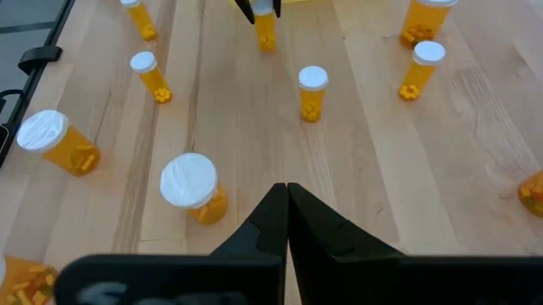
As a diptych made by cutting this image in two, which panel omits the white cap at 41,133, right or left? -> right
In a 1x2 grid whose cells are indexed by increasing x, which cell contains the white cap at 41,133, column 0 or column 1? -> column 0
